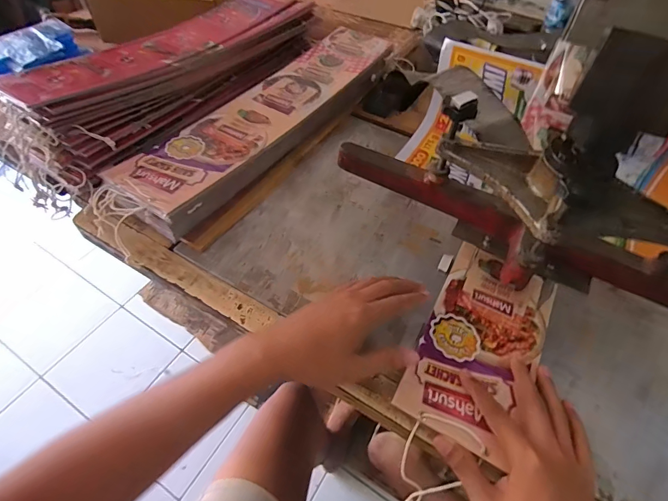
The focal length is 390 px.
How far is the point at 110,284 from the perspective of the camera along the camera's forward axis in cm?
168.1

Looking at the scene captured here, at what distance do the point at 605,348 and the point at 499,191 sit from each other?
0.23m

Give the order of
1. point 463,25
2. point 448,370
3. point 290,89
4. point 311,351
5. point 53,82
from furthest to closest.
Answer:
point 463,25
point 290,89
point 53,82
point 448,370
point 311,351

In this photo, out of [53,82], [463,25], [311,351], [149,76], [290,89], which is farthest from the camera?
[463,25]

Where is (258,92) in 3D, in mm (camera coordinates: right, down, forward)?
(-130, -274, 649)

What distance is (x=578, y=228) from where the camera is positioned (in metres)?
0.35

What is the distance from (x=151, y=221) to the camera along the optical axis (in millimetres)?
484

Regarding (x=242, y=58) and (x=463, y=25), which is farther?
(x=463, y=25)

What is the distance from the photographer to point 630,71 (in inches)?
10.61

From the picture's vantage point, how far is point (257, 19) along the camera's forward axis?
0.71 meters

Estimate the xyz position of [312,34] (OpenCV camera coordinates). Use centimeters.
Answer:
(-4.7, -48.5, 83.1)

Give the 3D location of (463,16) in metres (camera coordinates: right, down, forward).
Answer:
(0.303, -0.549, 0.861)

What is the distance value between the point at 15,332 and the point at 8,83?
54.48 inches

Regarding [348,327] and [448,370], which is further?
[448,370]

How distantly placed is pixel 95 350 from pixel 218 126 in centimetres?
121.1

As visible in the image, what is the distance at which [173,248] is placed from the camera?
50.1 centimetres

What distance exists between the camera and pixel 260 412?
28.10 inches

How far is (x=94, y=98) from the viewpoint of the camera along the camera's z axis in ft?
1.66

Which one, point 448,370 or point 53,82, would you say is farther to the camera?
point 53,82

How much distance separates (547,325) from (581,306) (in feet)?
0.21

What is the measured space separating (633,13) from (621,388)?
14.57 inches

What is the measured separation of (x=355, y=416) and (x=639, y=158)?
0.97m

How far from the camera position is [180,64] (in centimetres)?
60.1
